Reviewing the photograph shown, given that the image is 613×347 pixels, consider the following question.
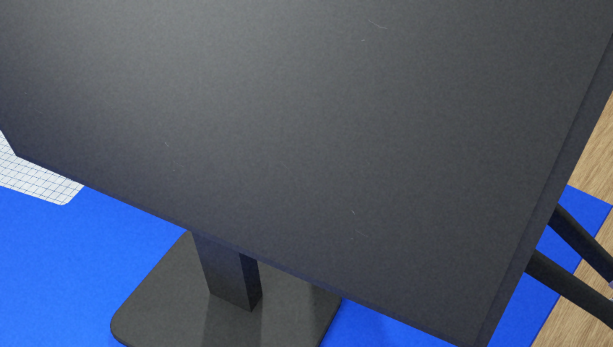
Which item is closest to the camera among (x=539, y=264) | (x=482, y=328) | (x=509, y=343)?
(x=482, y=328)

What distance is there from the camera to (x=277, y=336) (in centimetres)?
53.5

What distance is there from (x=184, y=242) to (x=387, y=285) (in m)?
0.327

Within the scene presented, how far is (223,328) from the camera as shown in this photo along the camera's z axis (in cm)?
54.3

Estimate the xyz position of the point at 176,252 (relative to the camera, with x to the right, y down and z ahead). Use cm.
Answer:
(-15.8, 9.7, 61.6)

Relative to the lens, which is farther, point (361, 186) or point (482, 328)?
point (482, 328)

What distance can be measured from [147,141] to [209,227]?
3.77 inches

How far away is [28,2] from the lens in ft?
1.168

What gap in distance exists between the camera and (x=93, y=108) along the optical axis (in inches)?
16.08

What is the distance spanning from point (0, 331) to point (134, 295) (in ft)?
0.485

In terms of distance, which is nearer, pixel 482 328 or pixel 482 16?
pixel 482 16

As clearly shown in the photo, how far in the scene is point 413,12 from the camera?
0.225 m

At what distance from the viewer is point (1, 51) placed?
0.419 meters

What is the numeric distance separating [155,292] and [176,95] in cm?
31.0

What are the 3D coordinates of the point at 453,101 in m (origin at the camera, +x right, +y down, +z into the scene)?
(0.071, -0.035, 0.245)

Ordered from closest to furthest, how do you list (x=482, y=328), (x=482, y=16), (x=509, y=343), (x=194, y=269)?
(x=482, y=16), (x=482, y=328), (x=509, y=343), (x=194, y=269)

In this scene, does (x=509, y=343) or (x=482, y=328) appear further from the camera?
(x=509, y=343)

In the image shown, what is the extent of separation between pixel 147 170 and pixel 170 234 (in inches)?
9.14

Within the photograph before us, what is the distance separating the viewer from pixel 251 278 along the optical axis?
526 millimetres

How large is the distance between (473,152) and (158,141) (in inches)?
9.57

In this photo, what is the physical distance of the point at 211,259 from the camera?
51.4 centimetres

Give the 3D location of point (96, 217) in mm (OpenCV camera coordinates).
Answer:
(-280, 58, 672)

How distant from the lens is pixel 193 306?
1.848 ft
